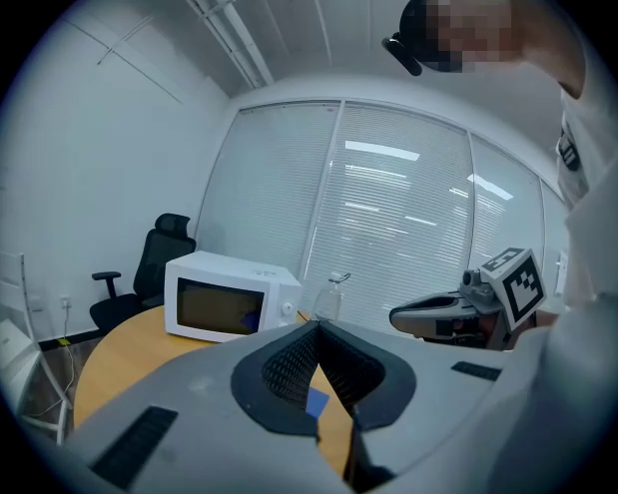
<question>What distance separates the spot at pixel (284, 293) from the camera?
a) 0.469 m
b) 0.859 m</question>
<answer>a</answer>
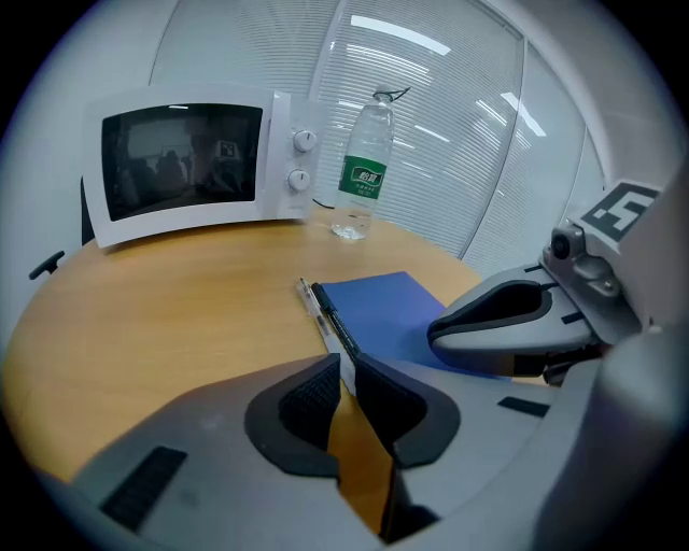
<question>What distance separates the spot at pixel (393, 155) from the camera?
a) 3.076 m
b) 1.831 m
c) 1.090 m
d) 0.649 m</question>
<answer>d</answer>
